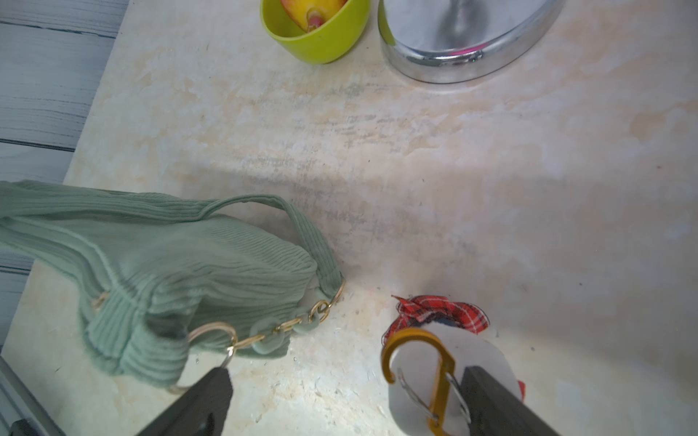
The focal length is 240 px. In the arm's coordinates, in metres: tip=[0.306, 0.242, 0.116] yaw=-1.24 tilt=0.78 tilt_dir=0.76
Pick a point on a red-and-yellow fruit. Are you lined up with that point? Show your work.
Red-and-yellow fruit: pixel (309, 14)
Spot straight below the gripper: (397, 330)
Offset right in the image ≈ -0.057 m
Offset up in the image ≈ 0.247 m
Image right, in the arm's axes = (cos(yaw), sin(yaw)) = (cos(-1.24), sin(-1.24)) = (0.325, -0.946)
Image up, in the arm's axes = (-sin(yaw), cos(yaw)) = (0.946, 0.325)
Move = offset right × image right + offset up × image up = -0.057 × (0.325, -0.946) + 0.247 × (0.946, 0.325) = (0.215, 0.134) m
New position = tip + move = (0.306, 0.242) + (0.215, 0.134) = (0.521, 0.376) m
Distance to move = √(0.215² + 0.134²) = 0.253 m
Lined up (within 0.02 m)? 0.253 ≥ 0.02, so no
